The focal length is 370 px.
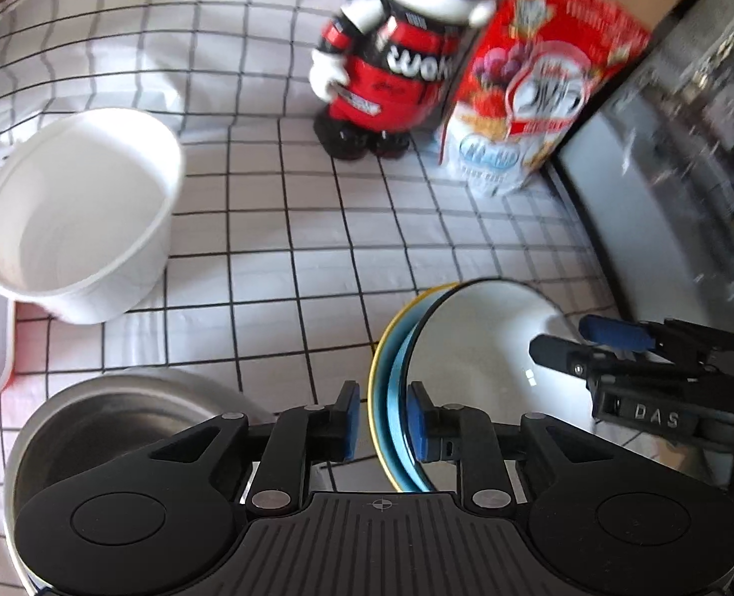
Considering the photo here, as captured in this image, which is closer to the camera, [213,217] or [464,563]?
[464,563]

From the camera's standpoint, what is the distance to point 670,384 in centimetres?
11.7

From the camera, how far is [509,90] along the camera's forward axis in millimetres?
258

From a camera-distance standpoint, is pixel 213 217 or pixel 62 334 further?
pixel 213 217

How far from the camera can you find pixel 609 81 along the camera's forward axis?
30.6 centimetres

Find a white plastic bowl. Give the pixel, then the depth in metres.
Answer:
[80, 211], 0.229 metres

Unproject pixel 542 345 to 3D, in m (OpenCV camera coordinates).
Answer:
(0.093, 0.025, 0.183)

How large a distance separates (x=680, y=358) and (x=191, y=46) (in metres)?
0.431

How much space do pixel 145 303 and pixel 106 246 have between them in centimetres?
5.9

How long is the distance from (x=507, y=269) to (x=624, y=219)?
6.27 inches

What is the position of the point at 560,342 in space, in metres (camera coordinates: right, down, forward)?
(0.098, 0.023, 0.172)

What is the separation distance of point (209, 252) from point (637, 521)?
278 mm

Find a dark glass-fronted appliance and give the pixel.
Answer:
[680,171]

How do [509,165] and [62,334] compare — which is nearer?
[62,334]

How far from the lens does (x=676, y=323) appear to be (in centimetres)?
18.0

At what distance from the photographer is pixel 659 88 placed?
11.49 inches

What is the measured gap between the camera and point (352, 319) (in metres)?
0.273

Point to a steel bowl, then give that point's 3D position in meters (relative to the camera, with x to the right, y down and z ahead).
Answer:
(115, 421), at (-0.134, 0.064, 0.158)

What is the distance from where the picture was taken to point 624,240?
1.118ft

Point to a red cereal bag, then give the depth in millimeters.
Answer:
(530, 91), 260 millimeters

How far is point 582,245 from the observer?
41.2cm

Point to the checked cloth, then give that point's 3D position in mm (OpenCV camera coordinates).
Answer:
[290,231], at (-60, -52, 287)
